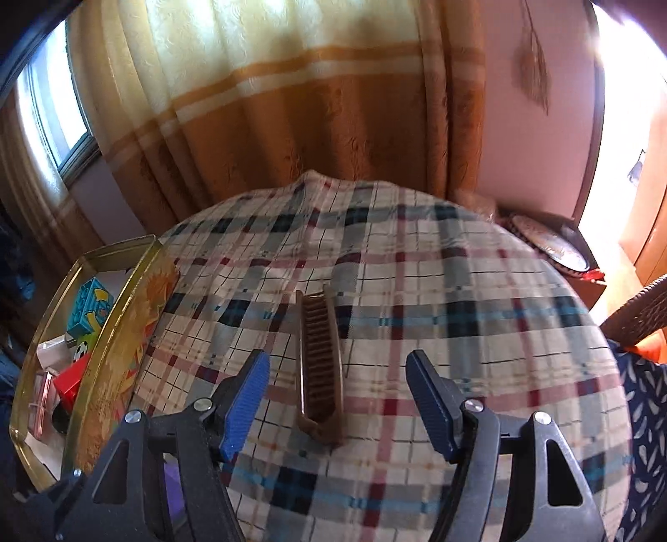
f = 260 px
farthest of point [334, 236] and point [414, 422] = point [334, 236]
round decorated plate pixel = [550, 244]
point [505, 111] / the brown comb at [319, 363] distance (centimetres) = 69.9
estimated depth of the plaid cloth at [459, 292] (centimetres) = 15.5
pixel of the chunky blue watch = can't see any chunky blue watch
